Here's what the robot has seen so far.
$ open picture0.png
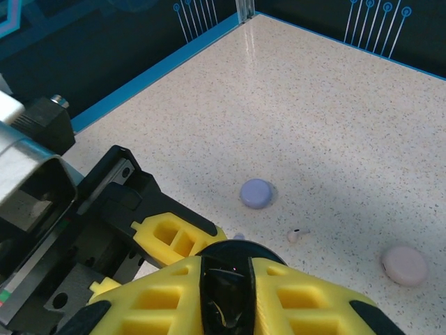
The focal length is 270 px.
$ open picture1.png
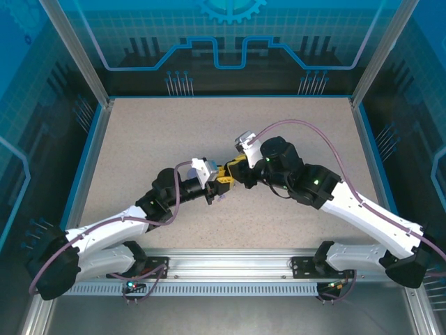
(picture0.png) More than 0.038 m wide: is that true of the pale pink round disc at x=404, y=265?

Yes.

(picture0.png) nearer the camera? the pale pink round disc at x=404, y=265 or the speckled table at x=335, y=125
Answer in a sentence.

It's the pale pink round disc.

